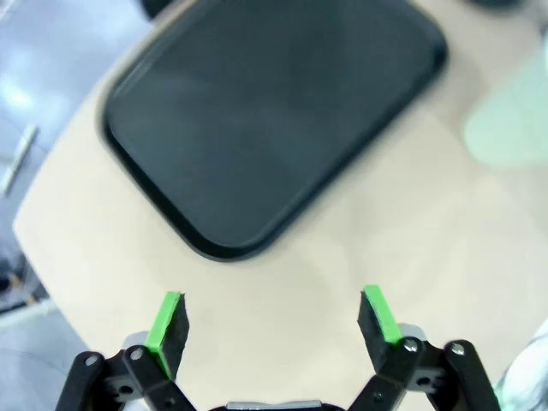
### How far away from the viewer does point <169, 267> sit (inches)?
12.0 inches.

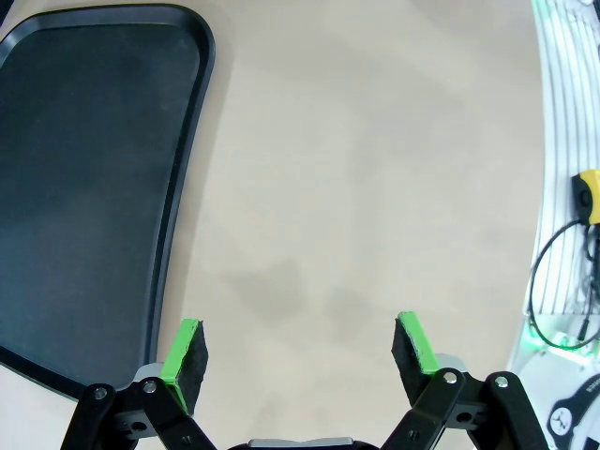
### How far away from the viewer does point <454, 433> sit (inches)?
10.2 inches.

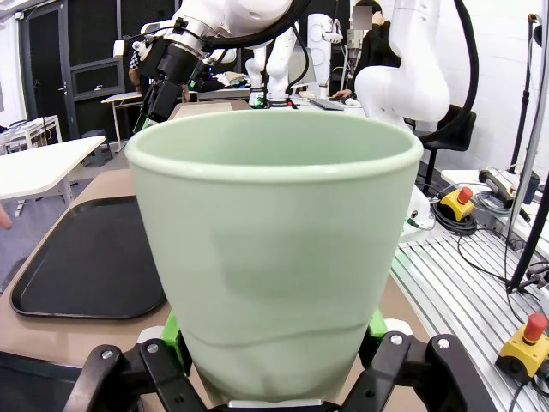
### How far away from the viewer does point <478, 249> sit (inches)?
27.5 inches.

